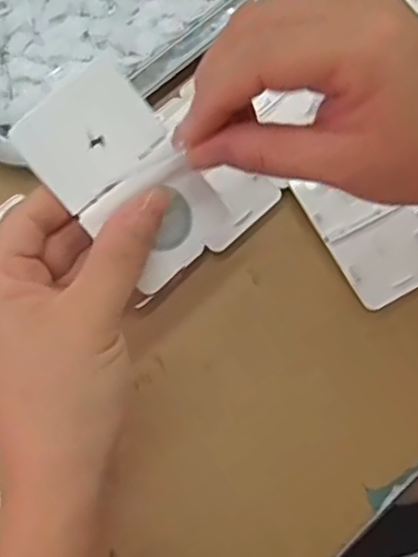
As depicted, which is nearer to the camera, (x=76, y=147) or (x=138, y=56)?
(x=76, y=147)

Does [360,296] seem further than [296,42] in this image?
Yes

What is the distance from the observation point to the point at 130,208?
0.239 m

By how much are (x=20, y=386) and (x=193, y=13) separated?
0.259 meters

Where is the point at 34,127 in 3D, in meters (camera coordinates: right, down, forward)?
(-0.067, -0.058, 0.236)

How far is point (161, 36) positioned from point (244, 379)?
206 mm

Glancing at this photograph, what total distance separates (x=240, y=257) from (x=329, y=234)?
0.048 m

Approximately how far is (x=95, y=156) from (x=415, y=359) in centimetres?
19.9

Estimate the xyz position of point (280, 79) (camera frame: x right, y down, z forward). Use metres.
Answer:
(0.023, -0.065, 0.205)

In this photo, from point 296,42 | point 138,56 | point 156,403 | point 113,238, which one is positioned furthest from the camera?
point 138,56

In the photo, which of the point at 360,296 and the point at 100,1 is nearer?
the point at 360,296

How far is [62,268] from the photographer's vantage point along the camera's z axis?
9.93 inches

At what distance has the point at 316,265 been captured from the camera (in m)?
0.348

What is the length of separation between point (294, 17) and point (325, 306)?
0.572 feet

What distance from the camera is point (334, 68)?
0.662ft

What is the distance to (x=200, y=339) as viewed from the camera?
0.333m

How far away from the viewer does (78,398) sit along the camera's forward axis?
21.7 centimetres

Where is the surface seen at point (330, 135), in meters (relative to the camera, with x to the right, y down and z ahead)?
(0.042, -0.050, 0.221)

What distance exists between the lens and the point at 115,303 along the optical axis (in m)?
0.230

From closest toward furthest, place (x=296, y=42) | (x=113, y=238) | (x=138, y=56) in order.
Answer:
1. (x=296, y=42)
2. (x=113, y=238)
3. (x=138, y=56)

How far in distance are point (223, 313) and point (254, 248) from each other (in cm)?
4.1

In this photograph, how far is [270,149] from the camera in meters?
0.231

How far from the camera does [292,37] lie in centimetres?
20.2
